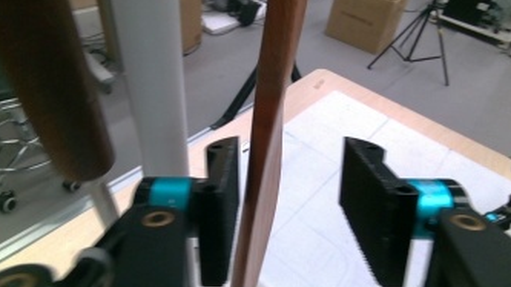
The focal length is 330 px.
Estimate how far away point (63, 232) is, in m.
0.42
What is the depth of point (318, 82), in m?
0.76
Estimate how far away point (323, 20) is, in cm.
260.7
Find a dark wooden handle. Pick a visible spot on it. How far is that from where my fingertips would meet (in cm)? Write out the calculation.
Where the fingertips would meet: pixel (290, 168), depth ≈ 11.2 cm
Dark wooden handle: pixel (32, 65), depth ≈ 7.3 cm
Forward = object depth − fingertip depth = 7.3 − 11.2 = -3.9 cm
Right of the fingertips ≈ -6.0 cm
Down from the fingertips ≈ -2.5 cm
Total distance = √(forward² + right² + down²) = √((-3.9)² + (-6.0)² + (-2.5)²) = 7.6 cm
